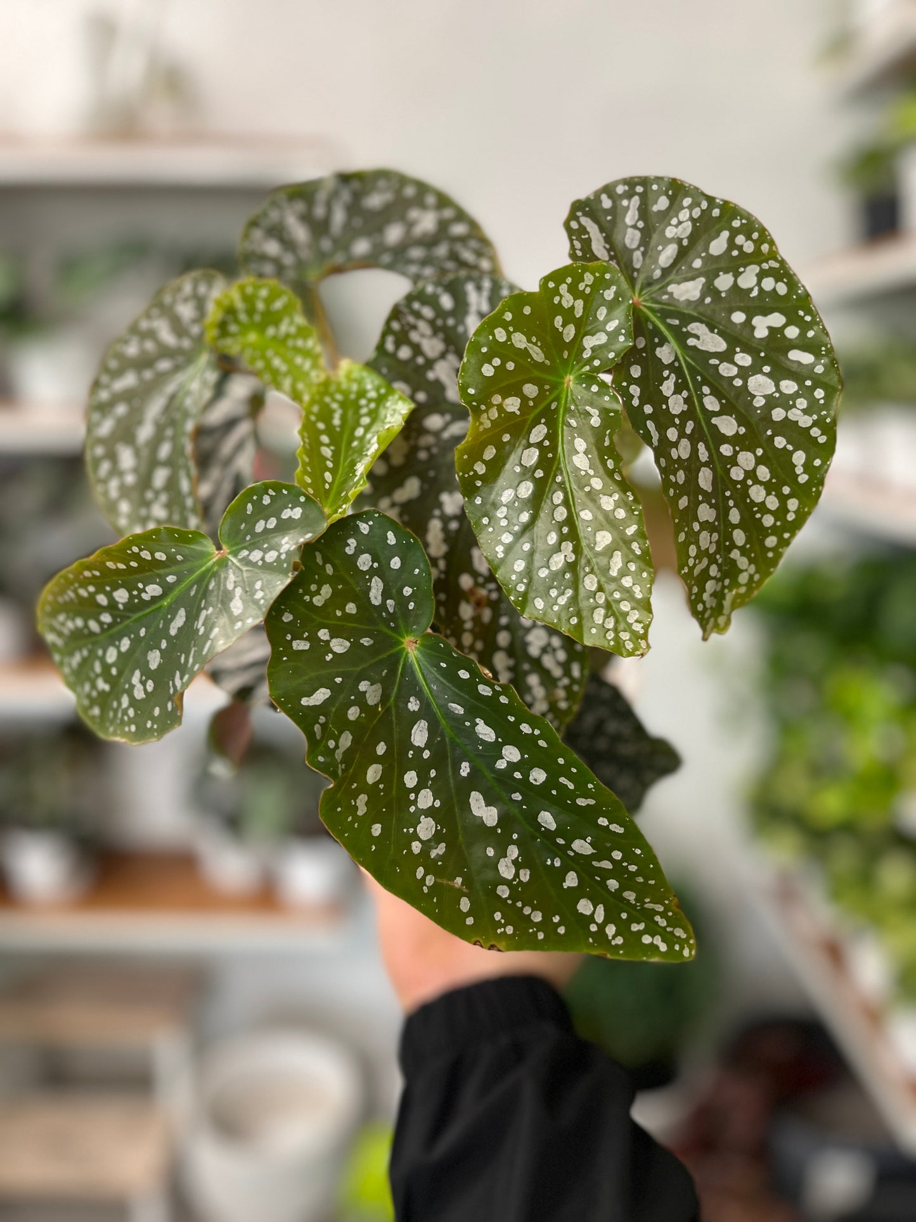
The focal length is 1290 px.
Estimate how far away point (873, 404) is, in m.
1.48
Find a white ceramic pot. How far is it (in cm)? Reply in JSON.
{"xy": [312, 871], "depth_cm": 179.1}
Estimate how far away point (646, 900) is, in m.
0.52
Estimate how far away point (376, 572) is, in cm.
54.4
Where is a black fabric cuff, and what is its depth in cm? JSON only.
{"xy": [478, 1017], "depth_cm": 72.2}
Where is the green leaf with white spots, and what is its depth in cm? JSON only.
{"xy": [717, 379], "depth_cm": 54.8}
